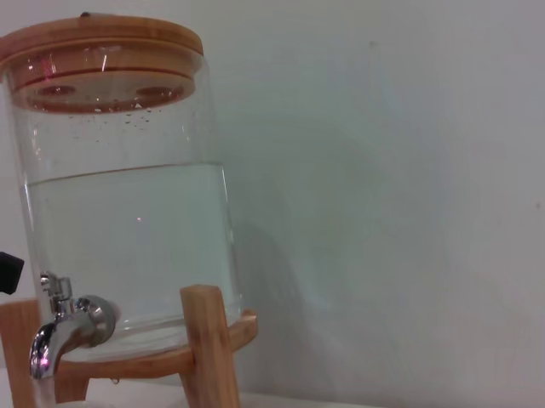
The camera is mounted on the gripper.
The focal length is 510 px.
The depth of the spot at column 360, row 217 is 45 centimetres.
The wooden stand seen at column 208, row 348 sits 32 centimetres from the camera.
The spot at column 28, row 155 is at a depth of 35 centimetres.
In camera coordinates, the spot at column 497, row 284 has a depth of 40 centimetres.
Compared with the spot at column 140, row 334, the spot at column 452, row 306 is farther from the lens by 7 centimetres.
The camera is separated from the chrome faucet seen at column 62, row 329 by 31 centimetres.
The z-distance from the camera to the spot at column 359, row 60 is 44 centimetres.
